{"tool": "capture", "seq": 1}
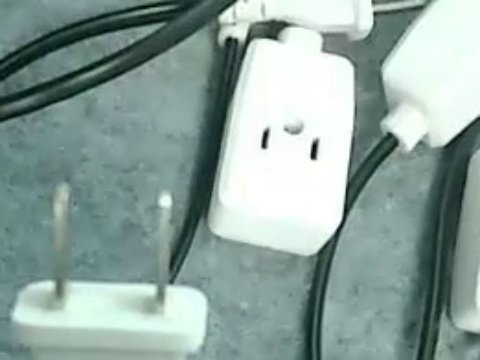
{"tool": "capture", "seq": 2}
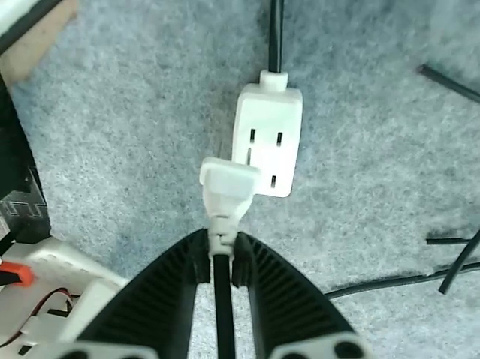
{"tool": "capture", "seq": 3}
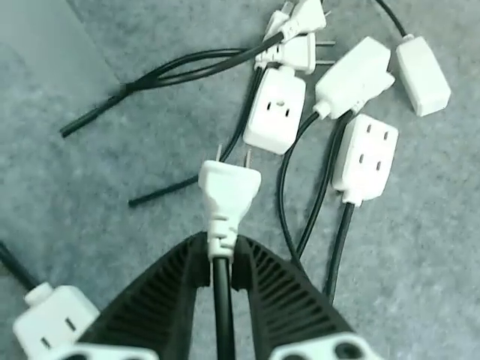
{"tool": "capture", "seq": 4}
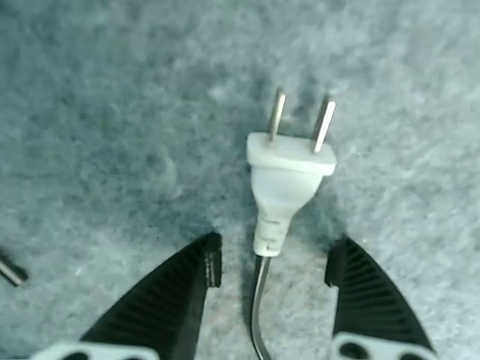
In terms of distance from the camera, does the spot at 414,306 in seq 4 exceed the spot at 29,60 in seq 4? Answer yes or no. Yes
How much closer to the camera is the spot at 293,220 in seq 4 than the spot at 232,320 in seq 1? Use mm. 88 millimetres
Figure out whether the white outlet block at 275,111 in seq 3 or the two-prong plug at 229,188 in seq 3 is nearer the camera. The two-prong plug
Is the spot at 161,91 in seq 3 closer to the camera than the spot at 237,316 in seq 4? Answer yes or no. No
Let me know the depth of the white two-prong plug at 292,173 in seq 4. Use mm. ~96 millimetres
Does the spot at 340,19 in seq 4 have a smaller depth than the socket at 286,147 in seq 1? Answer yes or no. Yes
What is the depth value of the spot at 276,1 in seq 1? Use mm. ~216 millimetres
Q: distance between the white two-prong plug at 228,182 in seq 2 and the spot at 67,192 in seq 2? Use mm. ~120 millimetres
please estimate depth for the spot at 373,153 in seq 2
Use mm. ~163 millimetres
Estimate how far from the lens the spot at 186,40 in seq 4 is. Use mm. ~85 millimetres
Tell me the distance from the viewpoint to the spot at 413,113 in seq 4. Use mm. ~94 millimetres
